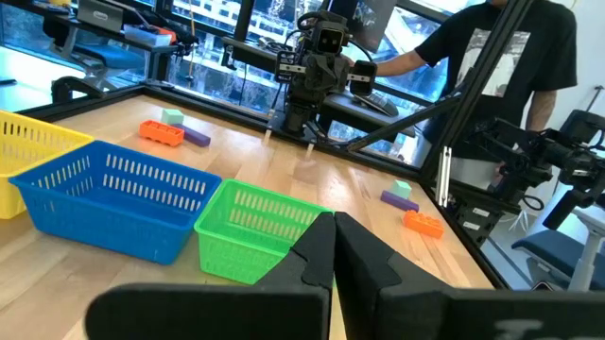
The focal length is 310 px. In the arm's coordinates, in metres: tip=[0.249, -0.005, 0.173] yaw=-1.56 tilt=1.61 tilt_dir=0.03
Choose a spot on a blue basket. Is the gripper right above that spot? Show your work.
Blue basket: pixel (114, 198)
Spot straight below the gripper: below the image
Gap right in the image ~ -0.197 m
Gap up in the image ~ 0.235 m
Image right, in the arm's axes = (cos(yaw), sin(yaw)) = (cos(-1.56), sin(-1.56)) = (0.011, -1.000)
Image up, in the arm's axes = (-sin(yaw), cos(yaw)) = (1.000, 0.011)
Move = gap right * image right + gap up * image up = -0.197 * (0.011, -1.000) + 0.235 * (1.000, 0.011) = (0.233, 0.200) m
Target = tip + move = (0.249, -0.005) + (0.233, 0.200) = (0.482, 0.195) m
Length of the move = sqrt(0.233**2 + 0.200**2) = 0.307 m
Lined up (within 0.02 m)? 0.307 >= 0.02, so no
